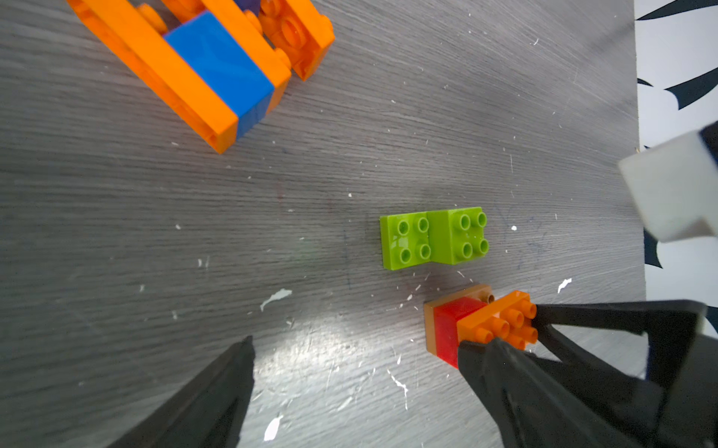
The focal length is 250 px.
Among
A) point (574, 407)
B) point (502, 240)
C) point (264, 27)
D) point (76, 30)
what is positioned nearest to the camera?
point (574, 407)

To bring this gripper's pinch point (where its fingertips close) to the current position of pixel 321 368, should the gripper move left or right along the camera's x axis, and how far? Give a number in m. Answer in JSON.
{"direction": "left", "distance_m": 0.024}

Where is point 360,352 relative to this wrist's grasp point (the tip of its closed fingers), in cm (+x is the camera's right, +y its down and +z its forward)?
(-0.2, 2.7, 5.6)

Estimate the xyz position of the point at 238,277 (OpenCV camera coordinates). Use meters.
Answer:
(-0.060, 0.027, 0.120)

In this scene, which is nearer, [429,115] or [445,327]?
[445,327]

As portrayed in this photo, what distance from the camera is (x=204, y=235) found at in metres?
0.114

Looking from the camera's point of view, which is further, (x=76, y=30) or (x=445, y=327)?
(x=445, y=327)

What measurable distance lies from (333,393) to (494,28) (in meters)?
0.303

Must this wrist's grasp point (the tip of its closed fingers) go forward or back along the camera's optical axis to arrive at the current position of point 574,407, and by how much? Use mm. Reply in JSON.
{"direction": "back", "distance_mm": 33}

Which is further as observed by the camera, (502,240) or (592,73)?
(592,73)

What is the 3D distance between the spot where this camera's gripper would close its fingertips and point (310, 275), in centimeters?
5.5

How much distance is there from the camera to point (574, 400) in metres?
0.064

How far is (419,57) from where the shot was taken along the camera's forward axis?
182 millimetres

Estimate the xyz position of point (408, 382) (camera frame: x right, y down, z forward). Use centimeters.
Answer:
(3.0, 10.4, 16.8)

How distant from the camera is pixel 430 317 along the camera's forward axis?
0.171m

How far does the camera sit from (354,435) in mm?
147

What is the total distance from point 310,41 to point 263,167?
59mm

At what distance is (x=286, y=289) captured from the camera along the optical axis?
13.1 cm

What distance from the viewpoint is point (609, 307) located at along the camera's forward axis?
13.5 cm

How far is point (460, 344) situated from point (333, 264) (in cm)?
8.0

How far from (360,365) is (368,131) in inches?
5.32

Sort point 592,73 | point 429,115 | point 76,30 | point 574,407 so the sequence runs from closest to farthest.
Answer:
point 574,407
point 76,30
point 429,115
point 592,73

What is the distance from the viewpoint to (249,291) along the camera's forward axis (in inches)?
4.80

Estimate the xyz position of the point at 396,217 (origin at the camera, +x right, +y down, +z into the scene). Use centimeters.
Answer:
(2.0, 0.1, 15.5)

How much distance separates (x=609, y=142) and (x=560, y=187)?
17.4cm

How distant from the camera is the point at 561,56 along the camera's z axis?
0.296 meters

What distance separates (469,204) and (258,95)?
171mm
